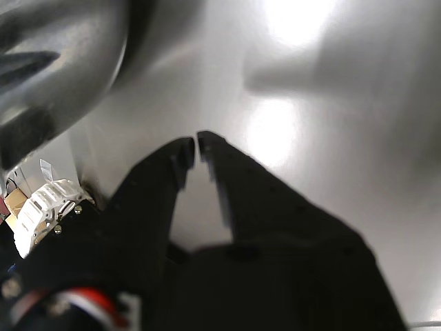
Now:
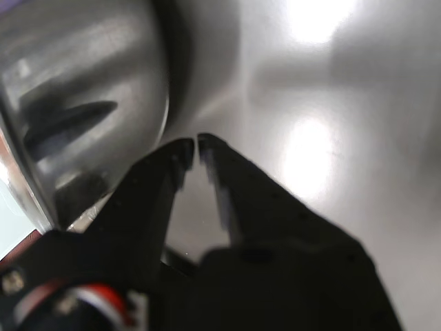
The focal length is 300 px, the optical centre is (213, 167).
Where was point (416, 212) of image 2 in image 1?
[392, 169]
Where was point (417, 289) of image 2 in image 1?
[389, 261]
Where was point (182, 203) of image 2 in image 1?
[135, 153]
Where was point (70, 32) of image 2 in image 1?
out of view
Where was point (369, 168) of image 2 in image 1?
[340, 114]
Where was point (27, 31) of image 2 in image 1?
out of view
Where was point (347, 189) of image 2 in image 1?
[314, 137]
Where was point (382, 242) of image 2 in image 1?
[351, 202]
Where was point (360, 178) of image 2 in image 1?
[329, 125]
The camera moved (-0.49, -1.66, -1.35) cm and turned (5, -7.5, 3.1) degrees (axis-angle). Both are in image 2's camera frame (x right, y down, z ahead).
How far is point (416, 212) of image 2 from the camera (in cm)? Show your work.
Match in image 1: (392, 169)
Lens distortion: too large to triangulate
Depth ≈ 11.6 cm
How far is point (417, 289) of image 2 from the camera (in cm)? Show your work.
Match in image 1: (389, 261)
Lens distortion: too large to triangulate
Depth ≈ 13.3 cm
